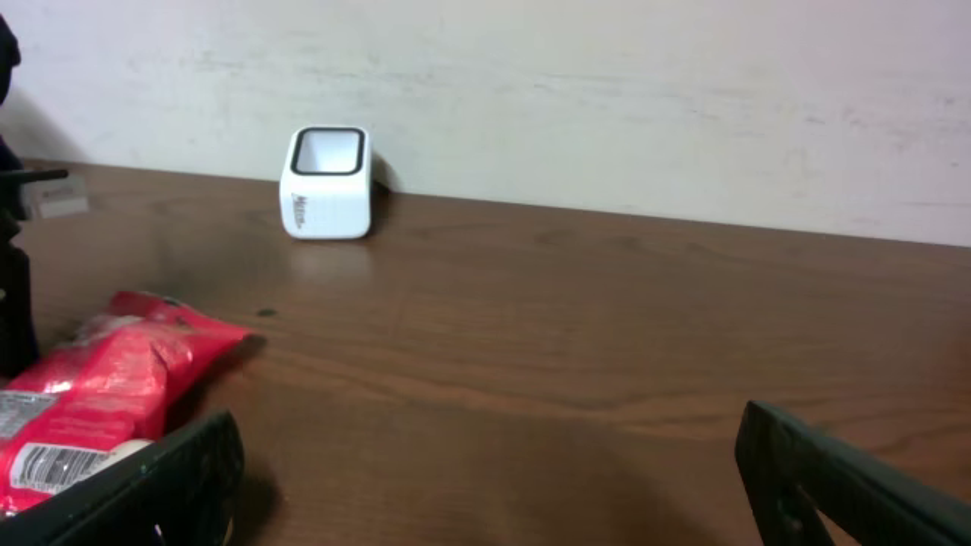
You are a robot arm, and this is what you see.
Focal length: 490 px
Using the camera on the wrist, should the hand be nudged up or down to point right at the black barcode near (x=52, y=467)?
down
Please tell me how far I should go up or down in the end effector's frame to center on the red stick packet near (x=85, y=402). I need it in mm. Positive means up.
-102
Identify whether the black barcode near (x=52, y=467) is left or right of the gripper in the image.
left
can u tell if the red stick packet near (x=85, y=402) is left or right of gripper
left
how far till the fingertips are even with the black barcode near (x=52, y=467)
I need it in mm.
100
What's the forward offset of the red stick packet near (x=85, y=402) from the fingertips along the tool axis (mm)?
136
